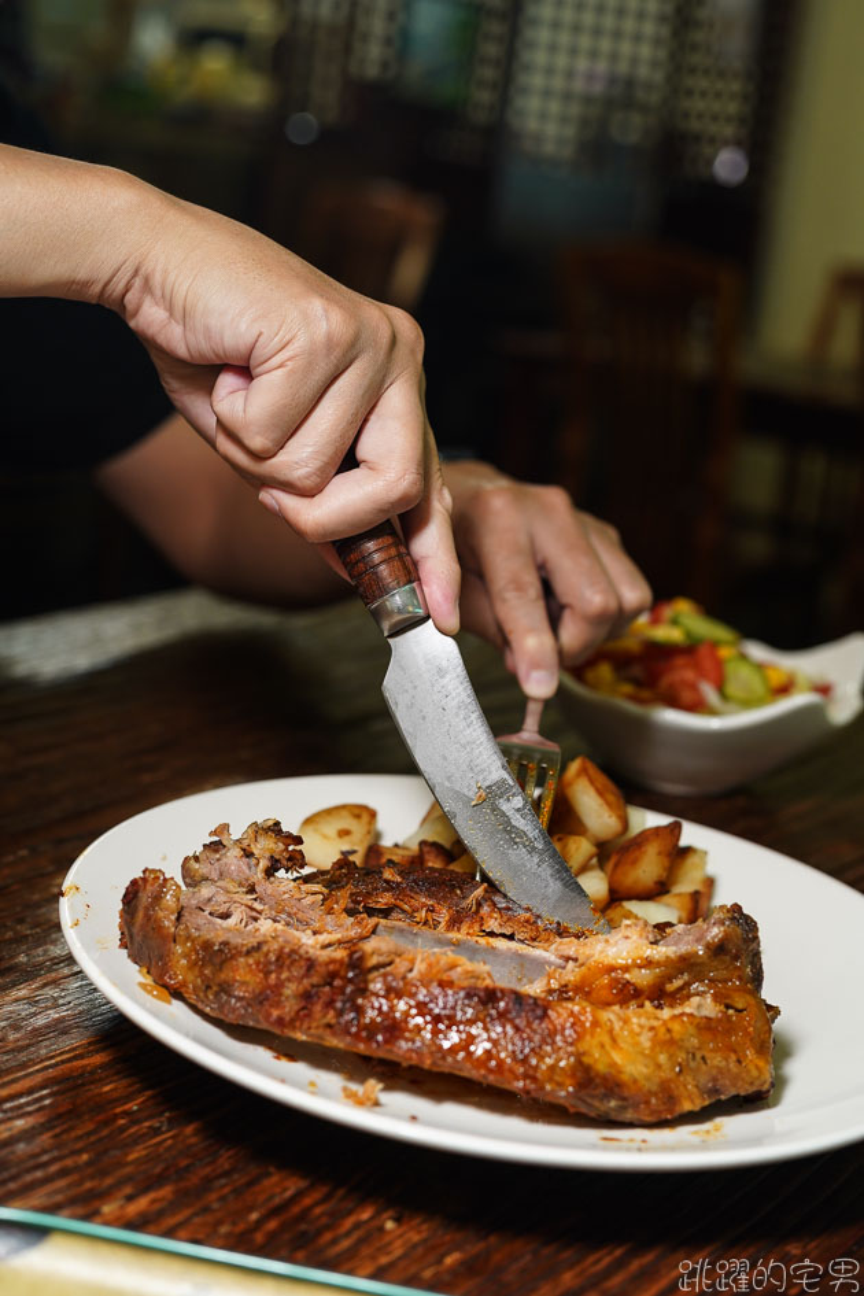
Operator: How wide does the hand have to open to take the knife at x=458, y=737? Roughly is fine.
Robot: 3 cm
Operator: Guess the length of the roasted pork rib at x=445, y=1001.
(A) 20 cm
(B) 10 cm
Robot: A
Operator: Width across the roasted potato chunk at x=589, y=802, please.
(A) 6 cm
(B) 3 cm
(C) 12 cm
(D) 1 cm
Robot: B
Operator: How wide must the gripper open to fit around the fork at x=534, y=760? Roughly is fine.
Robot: 2 cm
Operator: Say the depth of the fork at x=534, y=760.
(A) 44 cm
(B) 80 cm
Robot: B
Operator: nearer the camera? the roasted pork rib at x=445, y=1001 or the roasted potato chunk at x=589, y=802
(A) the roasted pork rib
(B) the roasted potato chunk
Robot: A
